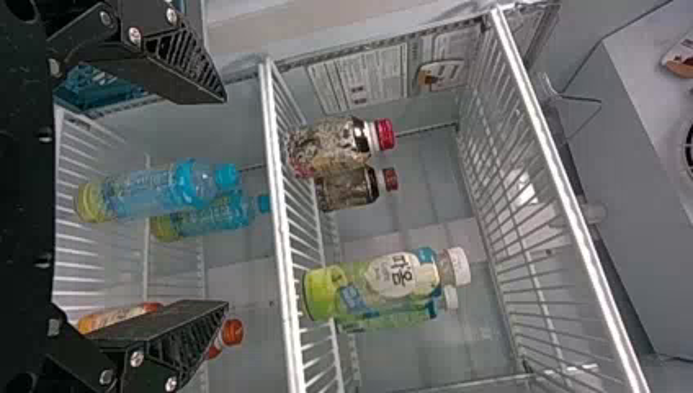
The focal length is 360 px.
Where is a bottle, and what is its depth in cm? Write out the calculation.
Pixel: (174, 187)
Edges: (76, 204), (237, 175)
Apparent span = sqrt((237 - 76)^2 + (204 - 175)^2) = 164 px
Actual span: about 20.2 cm
Distance = focal length * actual span / apparent span = 360 * 20.2 / 164 = 44.3 cm
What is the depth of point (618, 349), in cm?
29.2
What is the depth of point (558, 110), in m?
0.664
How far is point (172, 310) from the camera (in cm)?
14.0
